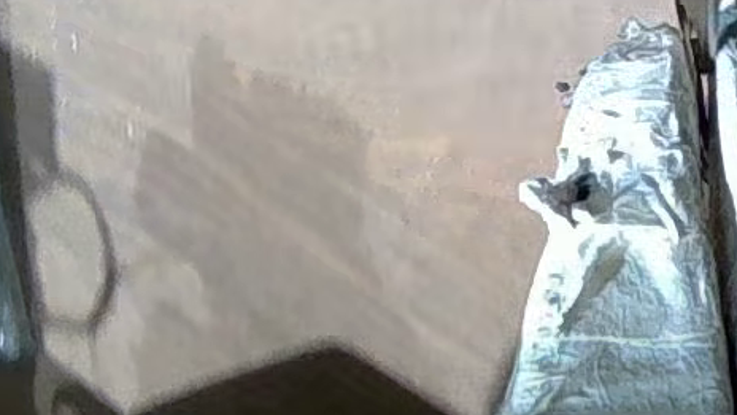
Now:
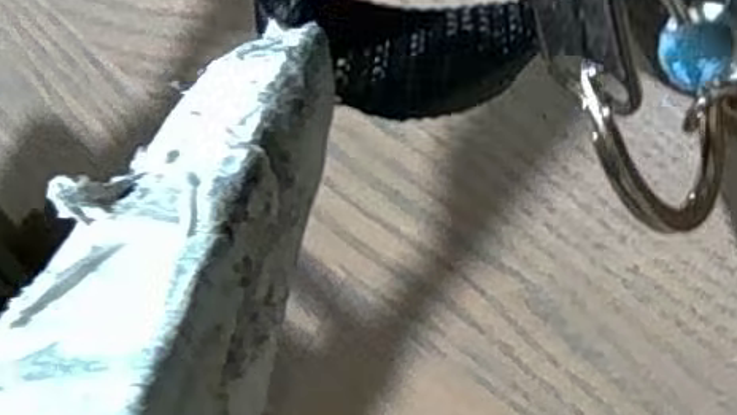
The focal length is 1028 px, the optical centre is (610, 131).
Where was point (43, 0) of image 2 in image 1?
[504, 243]
